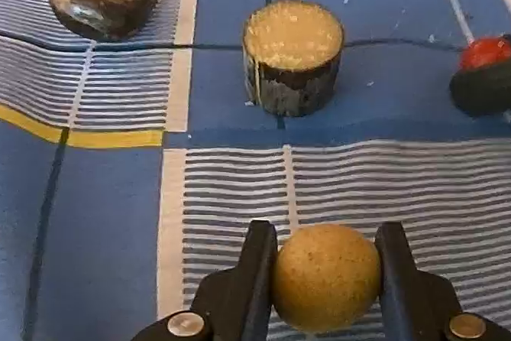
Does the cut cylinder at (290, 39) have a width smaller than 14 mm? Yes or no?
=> no
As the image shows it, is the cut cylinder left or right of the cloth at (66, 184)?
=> right
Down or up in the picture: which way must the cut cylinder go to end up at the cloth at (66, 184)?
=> down
